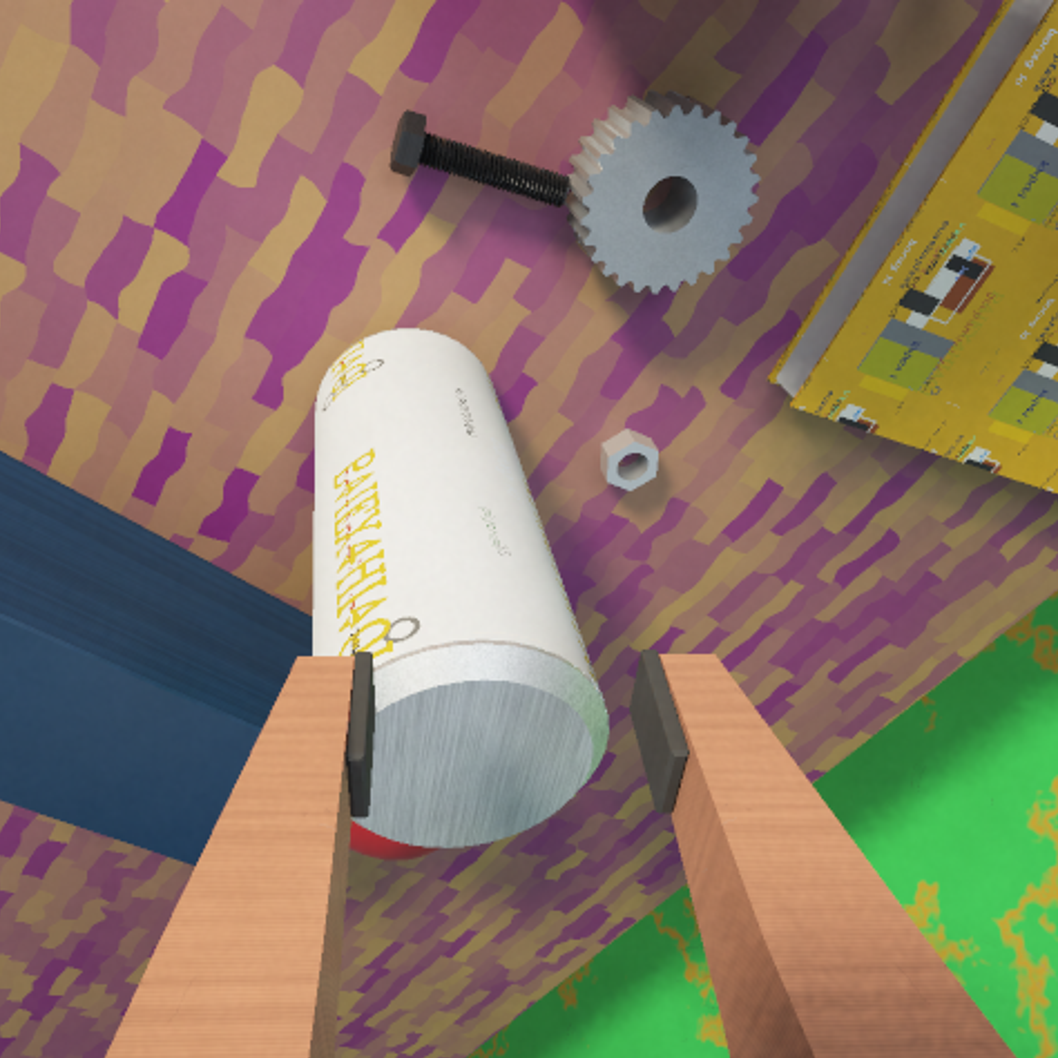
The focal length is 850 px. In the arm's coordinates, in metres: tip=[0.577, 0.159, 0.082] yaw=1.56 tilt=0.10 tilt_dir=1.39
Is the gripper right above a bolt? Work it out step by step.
Bolt: at (472, 164)
Going straight down, the gripper lands at: (407, 267)
Gap right in the picture ~ 0.015 m
Gap up in the picture ~ 0.028 m
Picture right, in the arm's axes = (cos(yaw), sin(yaw)) = (cos(1.56), sin(1.56)) = (0.011, 1.000)
Picture up, in the arm's axes = (-sin(yaw), cos(yaw)) = (-1.000, 0.011)
Move = gap right * picture right + gap up * picture up = 0.015 * (0.011, 1.000) + 0.028 * (-1.000, 0.011) = (-0.028, 0.015) m
Goal = tip + move = (0.577, 0.159) + (-0.028, 0.015) = (0.549, 0.174) m
Distance to move = sqrt((-0.028)**2 + 0.015**2) = 0.032 m
Lined up (within 0.02 m)? 0.032 >= 0.02, so no
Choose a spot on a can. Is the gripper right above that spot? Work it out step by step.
Can: at (445, 597)
Going straight down, the gripper lands at: (407, 267)
Gap right in the picture ~ -0.004 m
Gap up in the picture ~ -0.016 m
Picture right, in the arm's axes = (cos(yaw), sin(yaw)) = (cos(1.56), sin(1.56)) = (0.011, 1.000)
Picture up, in the arm's axes = (-sin(yaw), cos(yaw)) = (-1.000, 0.011)
Move = gap right * picture right + gap up * picture up = -0.004 * (0.011, 1.000) + (-0.016) * (-1.000, 0.011) = (0.016, -0.004) m
Goal = tip + move = (0.577, 0.159) + (0.016, -0.004) = (0.593, 0.155) m
Distance to move = sqrt(0.016**2 + (-0.004)**2) = 0.016 m
Lined up (within 0.02 m)? 0.016 < 0.02, so yes
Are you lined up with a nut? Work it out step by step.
Nut: at (635, 469)
Going straight down, the gripper lands at: (407, 267)
Gap right in the picture ~ 0.072 m
Gap up in the picture ~ -0.066 m
Picture right, in the arm's axes = (cos(yaw), sin(yaw)) = (cos(1.56), sin(1.56)) = (0.011, 1.000)
Picture up, in the arm's axes = (-sin(yaw), cos(yaw)) = (-1.000, 0.011)
Move = gap right * picture right + gap up * picture up = 0.072 * (0.011, 1.000) + (-0.066) * (-1.000, 0.011) = (0.067, 0.071) m
Goal = tip + move = (0.577, 0.159) + (0.067, 0.071) = (0.644, 0.230) m
Distance to move = sqrt(0.067**2 + 0.071**2) = 0.098 m
Lined up (within 0.02 m)? 0.098 >= 0.02, so no
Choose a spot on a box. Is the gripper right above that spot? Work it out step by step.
Box: at (1, 630)
Going straight down, the gripper lands at: (407, 267)
Gap right in the picture ~ -0.106 m
Gap up in the picture ~ -0.067 m
Picture right, in the arm's axes = (cos(yaw), sin(yaw)) = (cos(1.56), sin(1.56)) = (0.011, 1.000)
Picture up, in the arm's axes = (-sin(yaw), cos(yaw)) = (-1.000, 0.011)
Move = gap right * picture right + gap up * picture up = -0.106 * (0.011, 1.000) + (-0.067) * (-1.000, 0.011) = (0.066, -0.107) m
Goal = tip + move = (0.577, 0.159) + (0.066, -0.107) = (0.643, 0.052) m
Distance to move = sqrt(0.066**2 + (-0.107)**2) = 0.126 m
Lined up (within 0.02 m)? 0.126 >= 0.02, so no
